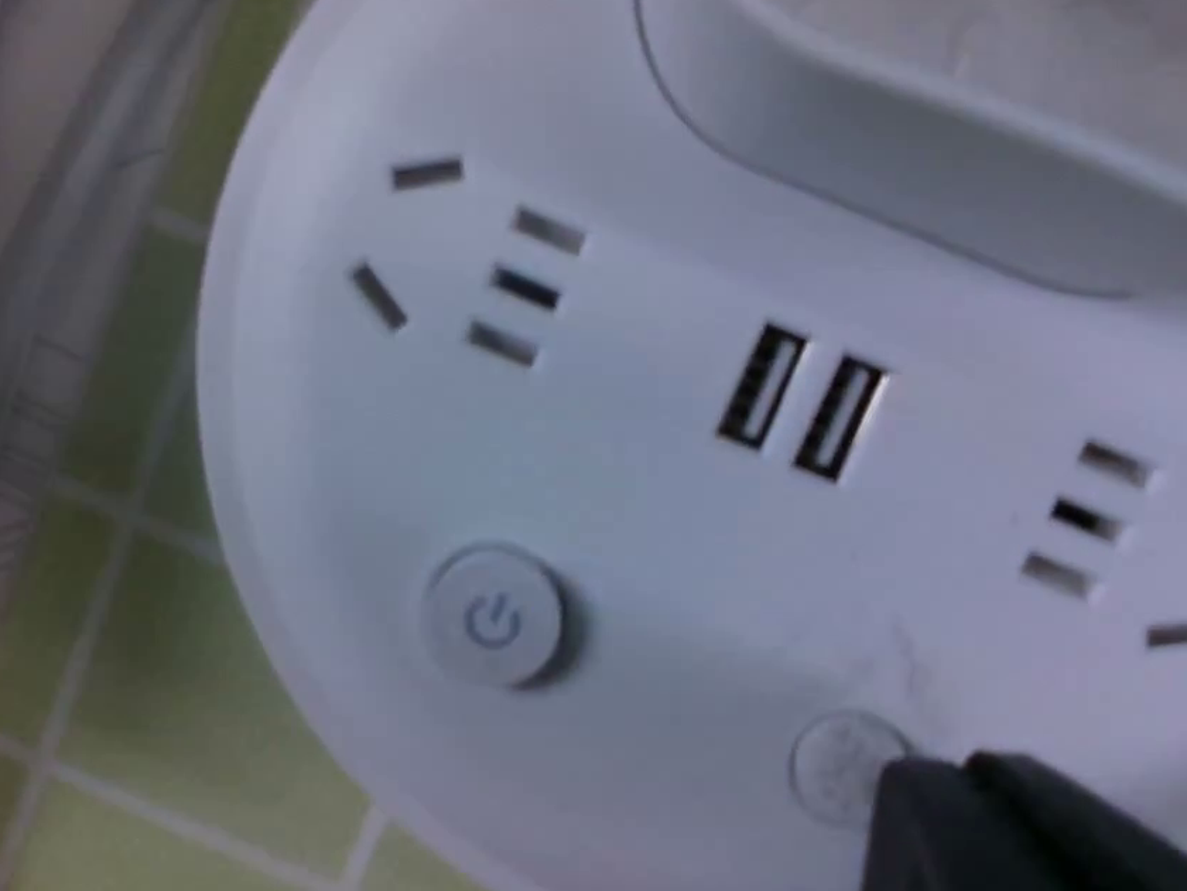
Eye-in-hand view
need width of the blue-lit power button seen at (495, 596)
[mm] Close to 15 mm.
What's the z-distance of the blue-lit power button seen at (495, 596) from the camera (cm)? Somewhere near 13.9 cm.
